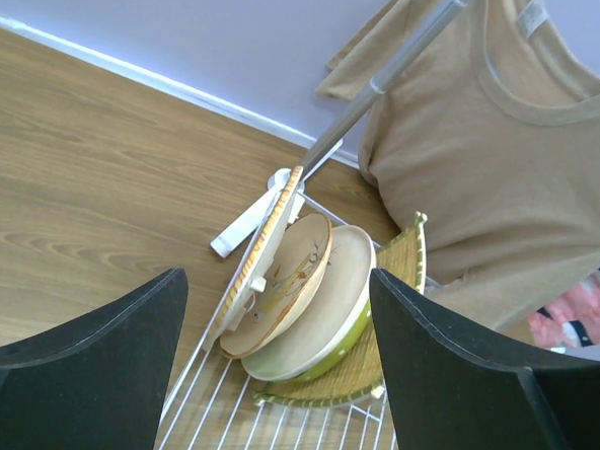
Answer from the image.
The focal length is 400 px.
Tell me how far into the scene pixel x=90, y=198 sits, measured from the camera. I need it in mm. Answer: 517 mm.
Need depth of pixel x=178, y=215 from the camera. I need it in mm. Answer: 567 mm.
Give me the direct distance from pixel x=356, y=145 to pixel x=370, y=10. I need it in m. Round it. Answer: 0.25 m.
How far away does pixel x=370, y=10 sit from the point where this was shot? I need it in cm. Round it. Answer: 58 cm.
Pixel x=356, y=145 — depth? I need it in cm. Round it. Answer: 78 cm.
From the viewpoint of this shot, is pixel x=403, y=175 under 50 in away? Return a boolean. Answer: True
